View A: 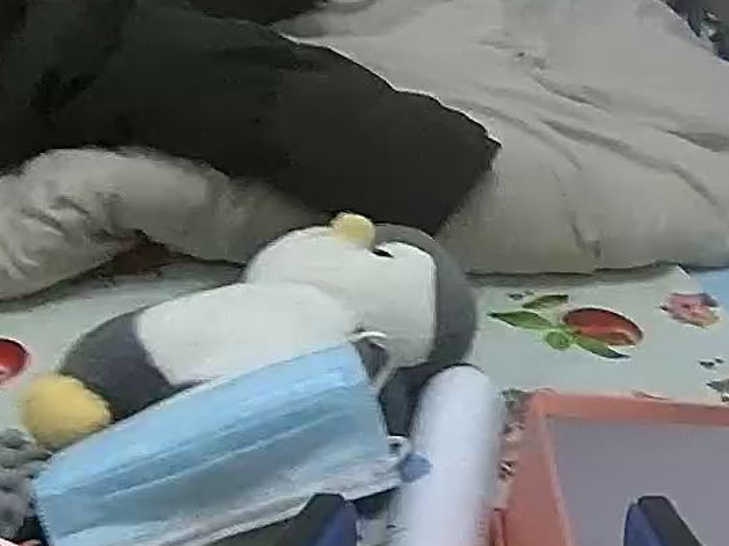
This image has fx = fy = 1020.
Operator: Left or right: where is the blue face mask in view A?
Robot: Left
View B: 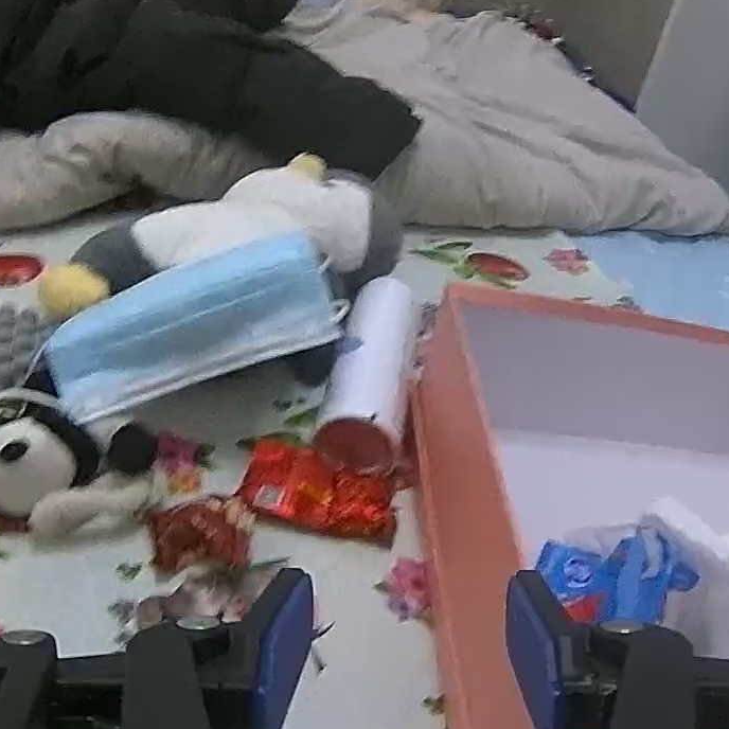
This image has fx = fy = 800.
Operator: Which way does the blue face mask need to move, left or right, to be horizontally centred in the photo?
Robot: Right
